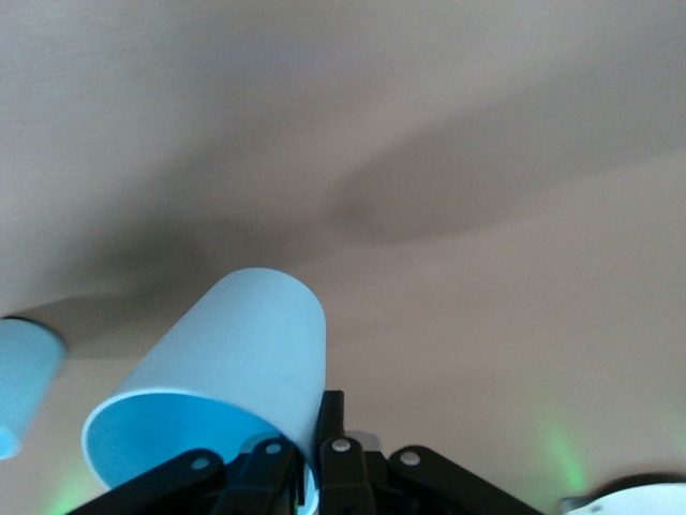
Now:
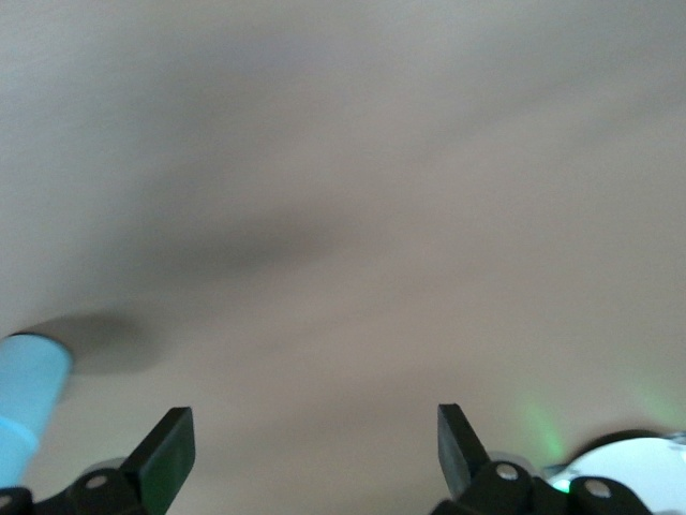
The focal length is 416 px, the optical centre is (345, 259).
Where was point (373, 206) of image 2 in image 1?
[410, 213]
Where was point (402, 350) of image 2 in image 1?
[424, 369]
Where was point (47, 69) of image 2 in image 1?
[34, 22]
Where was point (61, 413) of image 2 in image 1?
[56, 397]
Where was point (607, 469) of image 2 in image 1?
[633, 510]
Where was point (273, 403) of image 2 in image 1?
hidden
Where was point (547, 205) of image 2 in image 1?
[616, 228]
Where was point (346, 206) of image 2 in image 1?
[379, 211]
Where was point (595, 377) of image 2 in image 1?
[635, 415]
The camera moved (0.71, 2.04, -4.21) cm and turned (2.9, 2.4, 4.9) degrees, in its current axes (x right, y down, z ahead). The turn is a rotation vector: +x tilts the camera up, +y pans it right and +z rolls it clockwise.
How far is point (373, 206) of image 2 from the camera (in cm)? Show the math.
Same point in image 1: (410, 213)
Lens distortion: small
Without the rotation = (410, 213) rotated by (-2.9, -2.4, -4.9) degrees = (389, 230)
Parallax in y = 230 - 206 = 24 px
Pixels from centre = 230 - 259 = -29 px
Depth = (focal length * move down - pixels from centre * move ahead) / parallax = (416 * 2.04 - (-29) * (-4.21)) / 24 = (848.64 - 122.09) / 24 = 726.55 / 24 = 30.3 cm
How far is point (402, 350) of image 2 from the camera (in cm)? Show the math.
Same point in image 1: (424, 369)
Lens distortion: small
Without the rotation = (424, 369) rotated by (-2.9, -2.4, -4.9) degrees = (417, 384)
Parallax in y = 384 - 350 = 34 px
Pixels from centre = 384 - 259 = 125 px
Depth = (focal length * move down - pixels from centre * move ahead) / parallax = (416 * 2.04 - 125 * (-4.21)) / 34 = (848.64 - (-526.25)) / 34 = 1374.89 / 34 = 40.4 cm
